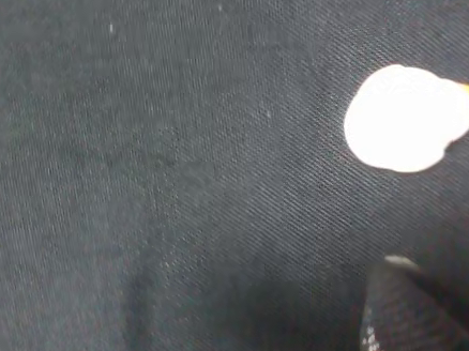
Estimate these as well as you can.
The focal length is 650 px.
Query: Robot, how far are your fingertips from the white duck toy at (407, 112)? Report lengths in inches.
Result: 7.3 in.
